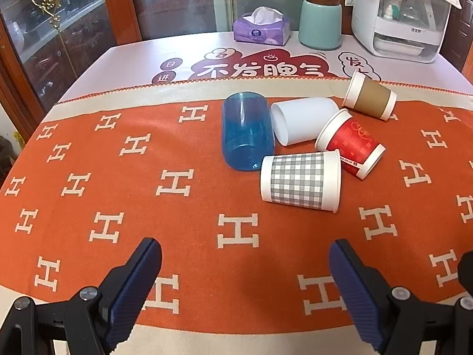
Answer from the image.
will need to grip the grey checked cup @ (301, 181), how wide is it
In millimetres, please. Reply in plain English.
The real width of the grey checked cup @ (301, 181) is roughly 61 mm.
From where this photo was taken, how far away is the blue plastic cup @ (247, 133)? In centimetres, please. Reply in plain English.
Seen from the camera, the blue plastic cup @ (247, 133) lies at a depth of 32.5 cm.
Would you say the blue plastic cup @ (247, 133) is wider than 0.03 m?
yes
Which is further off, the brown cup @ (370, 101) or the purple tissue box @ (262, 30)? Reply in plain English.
Measured from the camera, the farther of the brown cup @ (370, 101) and the purple tissue box @ (262, 30) is the purple tissue box.
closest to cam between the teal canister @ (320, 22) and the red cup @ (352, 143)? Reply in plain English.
Of the teal canister @ (320, 22) and the red cup @ (352, 143), the shallower in depth is the red cup.
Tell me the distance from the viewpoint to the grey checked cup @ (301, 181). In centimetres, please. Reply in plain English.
From the viewpoint of this photo, the grey checked cup @ (301, 181) is 27.2 cm away.
